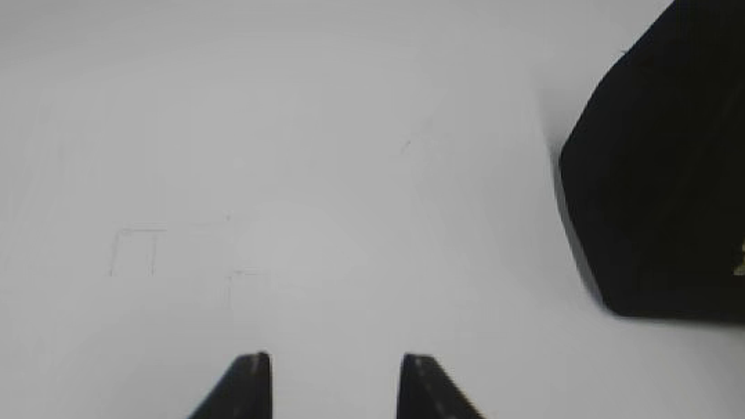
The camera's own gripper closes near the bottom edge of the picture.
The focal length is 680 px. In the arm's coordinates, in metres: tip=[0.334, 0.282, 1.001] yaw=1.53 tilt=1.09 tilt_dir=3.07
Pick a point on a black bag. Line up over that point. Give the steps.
Black bag: pixel (675, 147)
Where the gripper would land: below the picture
Error right in the picture ≈ 0.171 m
Error up in the picture ≈ 0.194 m
Picture right, in the arm's axes = (cos(yaw), sin(yaw)) = (cos(1.53), sin(1.53)) = (0.041, 0.999)
Picture up, in the arm's axes = (-sin(yaw), cos(yaw)) = (-0.999, 0.041)
Move = error right * picture right + error up * picture up = 0.171 * (0.041, 0.999) + 0.194 * (-0.999, 0.041) = (-0.187, 0.179) m
New position = tip + move = (0.334, 0.282) + (-0.187, 0.179) = (0.147, 0.461) m
Distance to move = sqrt((-0.187)^2 + 0.179^2) = 0.259 m
Lined up to begin with (within 0.02 m)? 0.259 >= 0.02, so no
